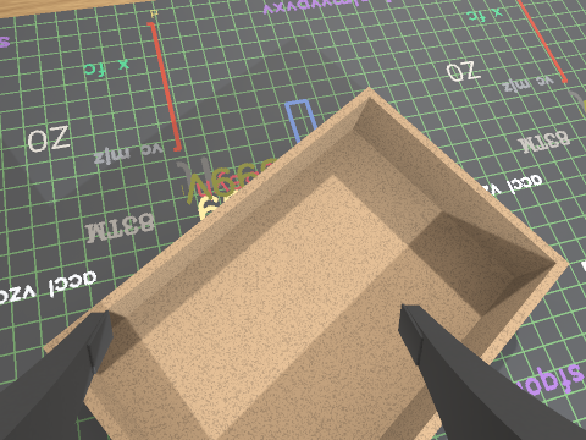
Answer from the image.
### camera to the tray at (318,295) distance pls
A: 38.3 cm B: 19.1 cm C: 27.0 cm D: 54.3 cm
C

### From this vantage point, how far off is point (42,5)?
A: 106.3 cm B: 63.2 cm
A

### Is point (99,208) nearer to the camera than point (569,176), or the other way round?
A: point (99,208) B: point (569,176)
A

